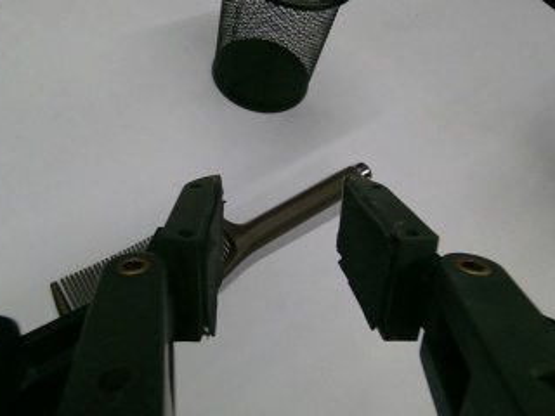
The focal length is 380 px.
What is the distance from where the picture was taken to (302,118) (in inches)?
12.24

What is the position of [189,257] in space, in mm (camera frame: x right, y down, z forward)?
(-18, 10, 78)

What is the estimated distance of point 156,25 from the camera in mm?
324

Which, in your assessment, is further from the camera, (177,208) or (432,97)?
(432,97)

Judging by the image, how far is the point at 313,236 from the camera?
261 mm

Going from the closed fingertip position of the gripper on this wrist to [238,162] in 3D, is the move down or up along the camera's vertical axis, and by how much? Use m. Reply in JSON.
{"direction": "up", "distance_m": 0.040}

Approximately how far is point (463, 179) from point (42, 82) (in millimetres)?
342

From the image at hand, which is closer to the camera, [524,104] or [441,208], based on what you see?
[441,208]

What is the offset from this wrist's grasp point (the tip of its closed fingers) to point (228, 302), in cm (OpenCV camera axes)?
(-3.4, 5.1, 11.2)

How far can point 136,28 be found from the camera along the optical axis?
0.315 m

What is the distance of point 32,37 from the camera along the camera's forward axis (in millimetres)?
284

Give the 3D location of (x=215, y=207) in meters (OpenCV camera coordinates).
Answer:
(-0.016, 0.000, 0.095)

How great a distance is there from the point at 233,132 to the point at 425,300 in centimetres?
22.9

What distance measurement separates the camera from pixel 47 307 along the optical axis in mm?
198

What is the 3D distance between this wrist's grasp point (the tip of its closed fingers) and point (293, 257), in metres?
0.140

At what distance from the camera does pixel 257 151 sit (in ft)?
0.931

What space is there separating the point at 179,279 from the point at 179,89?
0.818 ft

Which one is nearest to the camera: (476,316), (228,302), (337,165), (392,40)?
(476,316)

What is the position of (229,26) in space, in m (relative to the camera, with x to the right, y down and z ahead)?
(-0.033, -0.124, 0.255)

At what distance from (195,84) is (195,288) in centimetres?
25.6

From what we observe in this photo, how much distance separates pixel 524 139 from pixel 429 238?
359mm

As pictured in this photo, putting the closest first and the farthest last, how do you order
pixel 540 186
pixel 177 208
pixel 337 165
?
pixel 177 208 < pixel 337 165 < pixel 540 186

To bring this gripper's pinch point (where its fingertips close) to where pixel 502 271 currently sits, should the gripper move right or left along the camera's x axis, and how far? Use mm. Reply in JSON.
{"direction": "right", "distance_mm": 39}

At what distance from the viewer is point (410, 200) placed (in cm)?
29.8

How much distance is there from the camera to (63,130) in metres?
0.251

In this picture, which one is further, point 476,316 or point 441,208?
point 441,208
